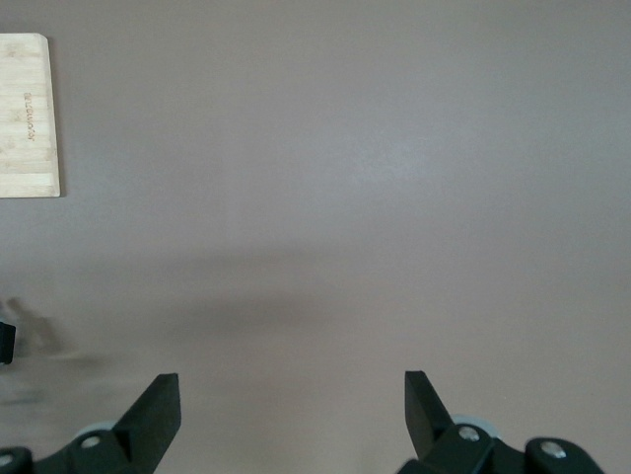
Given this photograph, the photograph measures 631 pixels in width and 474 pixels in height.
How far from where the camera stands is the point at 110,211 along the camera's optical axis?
1.956 feet

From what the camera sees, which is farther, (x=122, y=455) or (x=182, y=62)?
(x=182, y=62)

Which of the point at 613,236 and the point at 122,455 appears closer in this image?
the point at 122,455

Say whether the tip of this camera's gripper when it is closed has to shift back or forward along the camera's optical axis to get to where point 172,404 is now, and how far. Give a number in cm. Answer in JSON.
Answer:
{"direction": "back", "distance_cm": 2.1}

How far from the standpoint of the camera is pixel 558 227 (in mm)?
585

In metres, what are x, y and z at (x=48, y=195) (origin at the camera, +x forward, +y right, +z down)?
(0.583, -0.416, -0.067)

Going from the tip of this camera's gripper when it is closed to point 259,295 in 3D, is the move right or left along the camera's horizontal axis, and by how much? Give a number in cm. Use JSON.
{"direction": "left", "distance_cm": 8.1}

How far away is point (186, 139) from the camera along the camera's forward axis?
58.3 centimetres

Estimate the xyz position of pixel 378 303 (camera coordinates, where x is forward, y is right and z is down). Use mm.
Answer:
(603, 95, 103)

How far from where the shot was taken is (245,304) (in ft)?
1.992

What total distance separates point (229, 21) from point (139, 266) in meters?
0.399

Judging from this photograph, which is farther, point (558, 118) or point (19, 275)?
point (19, 275)

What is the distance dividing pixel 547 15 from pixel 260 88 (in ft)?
1.427

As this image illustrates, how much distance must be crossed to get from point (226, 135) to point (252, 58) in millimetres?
121

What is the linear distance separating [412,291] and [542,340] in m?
0.224

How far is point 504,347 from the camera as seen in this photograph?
1.987ft

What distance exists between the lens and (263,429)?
628 mm

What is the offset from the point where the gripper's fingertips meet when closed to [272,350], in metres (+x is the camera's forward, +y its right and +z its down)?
(0.450, -0.062, 0.120)

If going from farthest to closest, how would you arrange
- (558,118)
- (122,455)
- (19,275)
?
1. (19,275)
2. (558,118)
3. (122,455)

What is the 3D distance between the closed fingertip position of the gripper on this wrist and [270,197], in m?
0.447

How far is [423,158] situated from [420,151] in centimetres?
1.1

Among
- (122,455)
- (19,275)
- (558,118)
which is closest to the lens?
(122,455)

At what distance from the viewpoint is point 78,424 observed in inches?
24.91

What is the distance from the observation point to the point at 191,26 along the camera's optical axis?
0.565 meters

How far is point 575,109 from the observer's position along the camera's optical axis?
0.566m

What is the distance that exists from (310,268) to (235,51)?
1.133 feet

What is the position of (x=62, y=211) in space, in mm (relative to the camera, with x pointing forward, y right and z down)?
(597, -404, -42)
